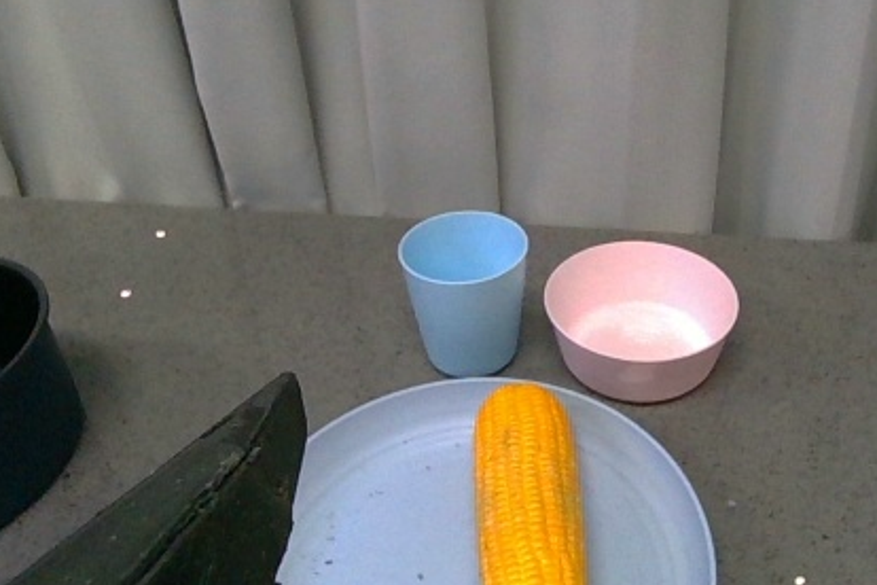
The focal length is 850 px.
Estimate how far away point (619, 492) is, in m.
0.44
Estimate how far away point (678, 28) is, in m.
0.59
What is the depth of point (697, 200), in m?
0.67
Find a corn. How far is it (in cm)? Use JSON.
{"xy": [532, 543], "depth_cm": 36.7}
